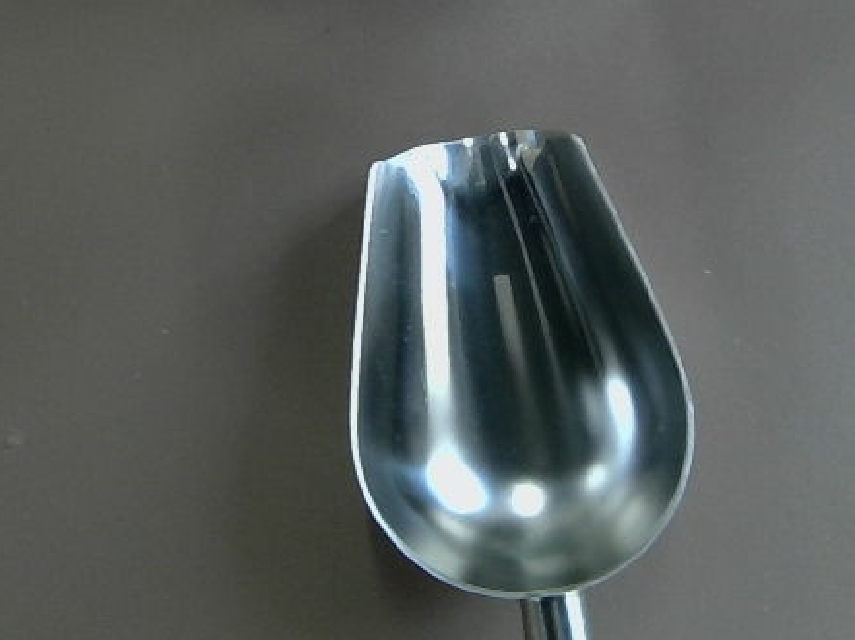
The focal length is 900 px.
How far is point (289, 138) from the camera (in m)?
0.32
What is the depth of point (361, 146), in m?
0.32
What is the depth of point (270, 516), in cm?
29.3
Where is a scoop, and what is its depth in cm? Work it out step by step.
Location: (547, 452)
Opposite edges: (521, 130), (521, 600)
Apparent size = 600 - 130 = 470 px
True size ≈ 14.2 cm
Depth = focal length × true size / apparent size = 900 × 14.2 / 470 = 27.2 cm
